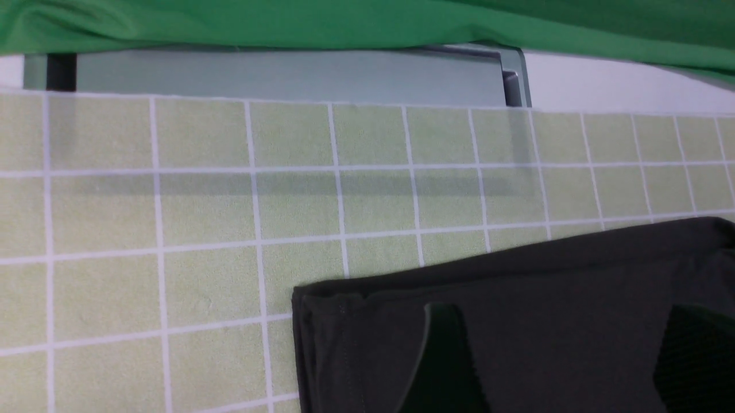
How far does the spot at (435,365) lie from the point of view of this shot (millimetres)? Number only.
91
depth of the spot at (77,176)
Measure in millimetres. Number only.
245
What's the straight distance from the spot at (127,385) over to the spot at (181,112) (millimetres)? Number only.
134
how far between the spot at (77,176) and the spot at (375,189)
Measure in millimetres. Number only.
151
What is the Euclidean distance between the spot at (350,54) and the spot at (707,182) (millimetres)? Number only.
305
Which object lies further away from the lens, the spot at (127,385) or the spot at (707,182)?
spot at (707,182)
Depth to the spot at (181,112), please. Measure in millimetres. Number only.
267
